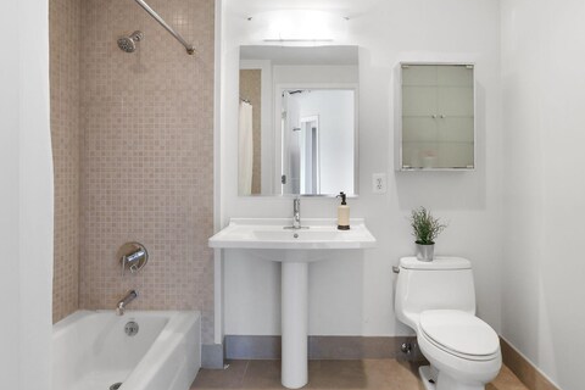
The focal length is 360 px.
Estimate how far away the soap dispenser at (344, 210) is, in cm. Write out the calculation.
Endpoints: (343, 191), (343, 230)
Real size: about 23.0 cm
Size in pixels = 230 - 191 = 39 px
Distance = focal length * real size / size in pixels = 360 * 23.0 / 39 = 212.3 cm
